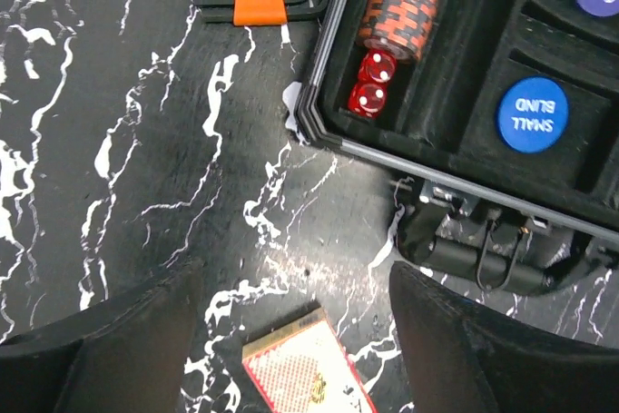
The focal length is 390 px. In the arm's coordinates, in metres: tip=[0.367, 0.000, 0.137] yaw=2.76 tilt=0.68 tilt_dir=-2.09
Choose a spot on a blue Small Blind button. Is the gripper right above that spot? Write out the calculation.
Blue Small Blind button: at (532, 115)
Going straight down, the gripper lands at: (276, 210)
Offset right in the image ≈ 0.169 m
Offset up in the image ≈ 0.063 m
Image right, in the arm's axes = (cos(yaw), sin(yaw)) = (cos(2.76), sin(2.76)) = (-0.928, 0.372)
Image up, in the arm's axes = (-sin(yaw), cos(yaw)) = (-0.372, -0.928)
Move = offset right × image right + offset up × image up = 0.169 × (-0.928, 0.372) + 0.063 × (-0.372, -0.928) = (-0.180, 0.004) m
Goal = tip + move = (0.367, 0.000) + (-0.180, 0.004) = (0.187, 0.004) m
Distance to move = √((-0.180)² + 0.004²) = 0.180 m
Lined up (within 0.02 m)? 0.180 ≥ 0.02, so no
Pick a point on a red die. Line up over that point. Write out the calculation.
Red die: at (378, 65)
Going straight down, the gripper lands at: (276, 210)
Offset right in the image ≈ 0.059 m
Offset up in the image ≈ 0.089 m
Image right, in the arm's axes = (cos(yaw), sin(yaw)) = (cos(2.76), sin(2.76)) = (-0.928, 0.372)
Image up, in the arm's axes = (-sin(yaw), cos(yaw)) = (-0.372, -0.928)
Move = offset right × image right + offset up × image up = 0.059 × (-0.928, 0.372) + 0.089 × (-0.372, -0.928) = (-0.088, -0.061) m
Goal = tip + move = (0.367, 0.000) + (-0.088, -0.061) = (0.279, -0.061) m
Distance to move = √((-0.088)² + (-0.061)²) = 0.107 m
Already lined up (within 0.02 m)? 0.107 ≥ 0.02, so no
